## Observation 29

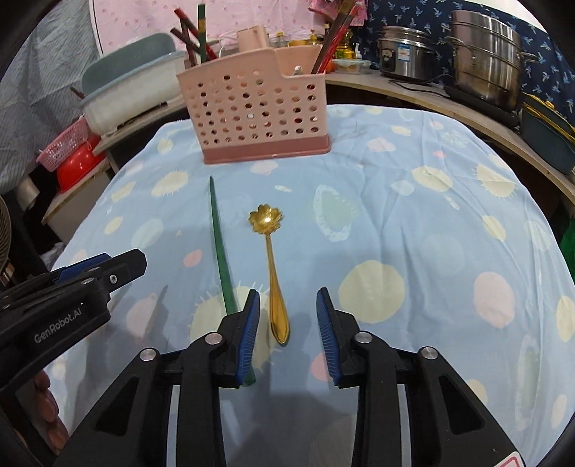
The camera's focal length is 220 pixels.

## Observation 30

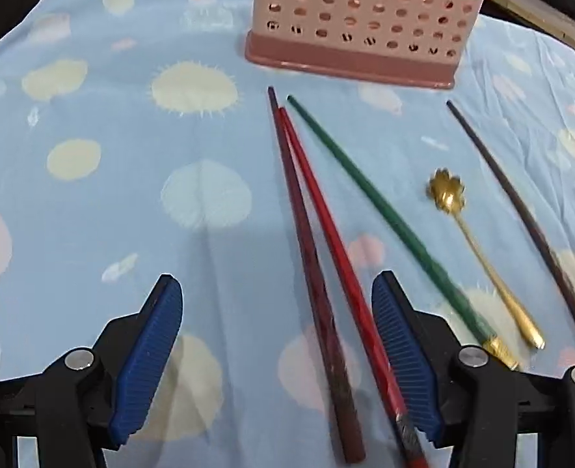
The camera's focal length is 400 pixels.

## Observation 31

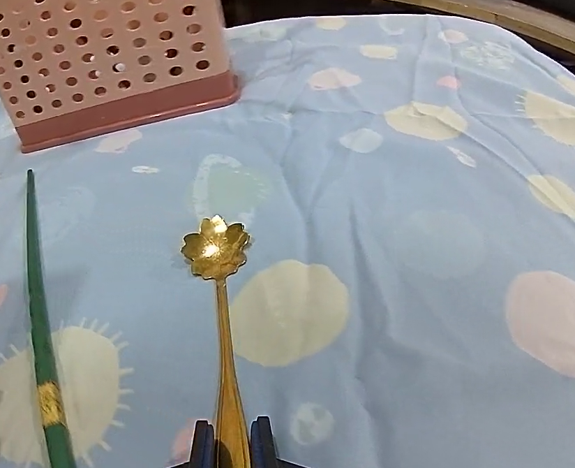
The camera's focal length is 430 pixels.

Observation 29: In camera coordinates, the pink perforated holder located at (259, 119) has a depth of 9.5 inches.
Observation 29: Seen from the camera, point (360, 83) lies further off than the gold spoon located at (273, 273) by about 15.5 inches.
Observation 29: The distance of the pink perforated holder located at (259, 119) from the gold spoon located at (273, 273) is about 7.6 inches.
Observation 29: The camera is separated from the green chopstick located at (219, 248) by 7.0 inches.
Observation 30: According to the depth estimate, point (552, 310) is 7.5 inches from the camera.
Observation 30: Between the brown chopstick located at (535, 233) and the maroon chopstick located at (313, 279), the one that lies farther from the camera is the brown chopstick.
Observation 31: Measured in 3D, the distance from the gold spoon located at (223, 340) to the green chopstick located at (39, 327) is 3.1 inches.
